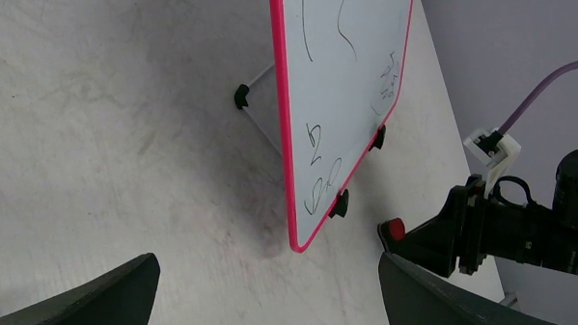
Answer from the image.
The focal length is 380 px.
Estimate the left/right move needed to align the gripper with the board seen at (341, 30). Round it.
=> 0.05 meters right
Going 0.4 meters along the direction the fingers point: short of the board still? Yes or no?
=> no
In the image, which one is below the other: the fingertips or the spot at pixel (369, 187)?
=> the fingertips
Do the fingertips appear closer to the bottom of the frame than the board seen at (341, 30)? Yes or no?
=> yes
